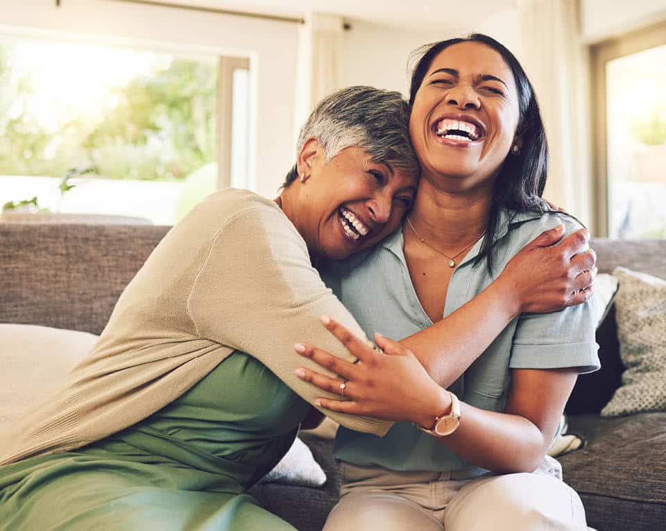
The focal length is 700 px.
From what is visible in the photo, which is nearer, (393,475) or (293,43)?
(393,475)

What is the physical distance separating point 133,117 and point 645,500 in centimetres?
840

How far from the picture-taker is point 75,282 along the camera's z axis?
1.86m

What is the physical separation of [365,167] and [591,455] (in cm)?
100

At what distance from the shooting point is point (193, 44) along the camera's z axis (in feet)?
21.2

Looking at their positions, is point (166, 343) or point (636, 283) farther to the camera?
point (636, 283)

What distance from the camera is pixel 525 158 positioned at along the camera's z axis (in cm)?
134

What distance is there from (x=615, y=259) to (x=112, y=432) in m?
1.81

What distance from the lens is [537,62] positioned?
19.0 feet

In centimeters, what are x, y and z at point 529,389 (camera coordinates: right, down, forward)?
(33, 20, 117)

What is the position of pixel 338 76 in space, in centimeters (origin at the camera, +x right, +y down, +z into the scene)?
(5, -176, 657)

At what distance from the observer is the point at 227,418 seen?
1114 mm

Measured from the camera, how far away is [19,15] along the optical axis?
5.96m

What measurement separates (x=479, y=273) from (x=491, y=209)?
0.48 ft

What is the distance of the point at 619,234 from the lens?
18.8 ft

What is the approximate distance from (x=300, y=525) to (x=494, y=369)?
0.63m

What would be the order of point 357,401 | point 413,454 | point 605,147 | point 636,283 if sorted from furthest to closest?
point 605,147 > point 636,283 > point 413,454 > point 357,401

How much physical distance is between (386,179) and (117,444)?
650mm

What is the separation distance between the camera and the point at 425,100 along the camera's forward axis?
130 cm

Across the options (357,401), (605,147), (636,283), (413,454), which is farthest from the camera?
(605,147)

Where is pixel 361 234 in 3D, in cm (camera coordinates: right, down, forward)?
(5, -6, 130)

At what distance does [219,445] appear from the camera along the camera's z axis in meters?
1.13

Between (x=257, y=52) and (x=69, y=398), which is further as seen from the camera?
(x=257, y=52)
